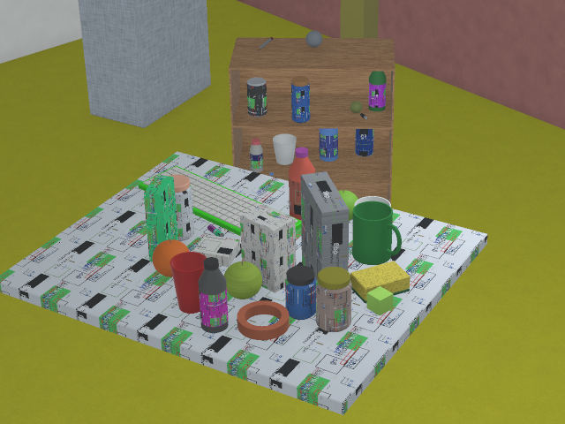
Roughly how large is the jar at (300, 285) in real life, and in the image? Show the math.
Physical size ~ 10.9 cm
Edges: (300, 266), (300, 319)
Apparent size = 319 - 266 = 53 px
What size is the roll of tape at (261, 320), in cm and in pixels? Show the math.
Physical size ~ 10.3 cm
Edges: (238, 322), (288, 318)
Apparent size = sqrt((288 - 238)**2 + (322 - 318)**2) = 50 px
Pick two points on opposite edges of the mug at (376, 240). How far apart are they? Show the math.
Physical size ~ 14.1 cm
Edges: (376, 201), (376, 264)
Apparent size = 264 - 201 = 63 px
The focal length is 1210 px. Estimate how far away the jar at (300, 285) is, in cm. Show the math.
Distance from the camera = focal length * physical size / apparent size = 1210 * 10.9 / 53 = 248.8 cm
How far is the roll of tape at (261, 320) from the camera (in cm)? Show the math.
Distance from the camera = focal length * physical size / apparent size = 1210 * 10.3 / 50 = 249.3 cm
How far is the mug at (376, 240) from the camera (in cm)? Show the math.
Distance from the camera = focal length * physical size / apparent size = 1210 * 14.1 / 63 = 270.8 cm
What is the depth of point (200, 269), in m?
2.477
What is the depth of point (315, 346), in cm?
242.4
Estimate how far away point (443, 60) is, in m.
5.366
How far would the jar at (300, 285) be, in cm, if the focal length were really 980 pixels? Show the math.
Distance from the camera = focal length * physical size / apparent size = 980 * 10.9 / 53 = 201.5 cm
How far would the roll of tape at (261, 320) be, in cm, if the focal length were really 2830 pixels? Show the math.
Distance from the camera = focal length * physical size / apparent size = 2830 * 10.3 / 50 = 583.0 cm
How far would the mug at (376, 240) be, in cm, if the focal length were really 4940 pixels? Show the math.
Distance from the camera = focal length * physical size / apparent size = 4940 * 14.1 / 63 = 1105.6 cm
